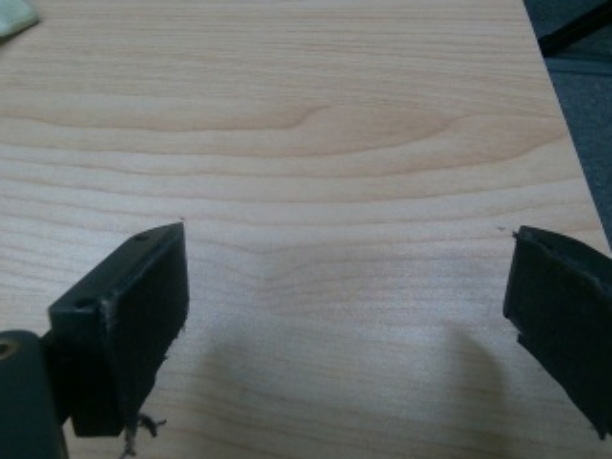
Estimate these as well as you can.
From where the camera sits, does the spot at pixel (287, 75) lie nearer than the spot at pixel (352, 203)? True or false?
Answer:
false
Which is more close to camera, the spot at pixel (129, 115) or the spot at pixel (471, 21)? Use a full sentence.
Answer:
Measured from the camera, the closer of the spot at pixel (129, 115) and the spot at pixel (471, 21) is the spot at pixel (129, 115).
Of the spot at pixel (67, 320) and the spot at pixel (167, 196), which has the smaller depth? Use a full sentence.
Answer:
Out of the spot at pixel (67, 320) and the spot at pixel (167, 196), closest to the camera is the spot at pixel (67, 320).
